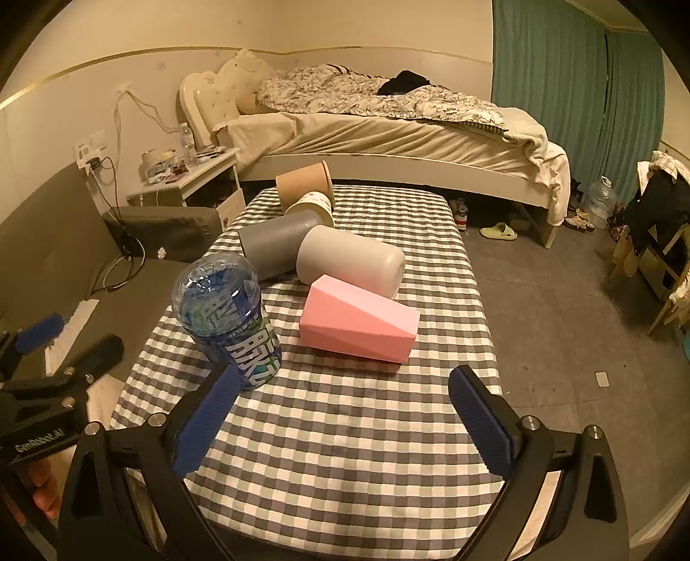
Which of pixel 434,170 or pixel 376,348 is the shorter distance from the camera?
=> That would be pixel 376,348.
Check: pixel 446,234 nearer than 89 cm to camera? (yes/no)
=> Yes
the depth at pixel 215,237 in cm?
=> 70.5 cm.
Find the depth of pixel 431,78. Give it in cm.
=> It's roughly 185.7 cm from the lens.
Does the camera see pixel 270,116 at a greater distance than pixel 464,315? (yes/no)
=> Yes
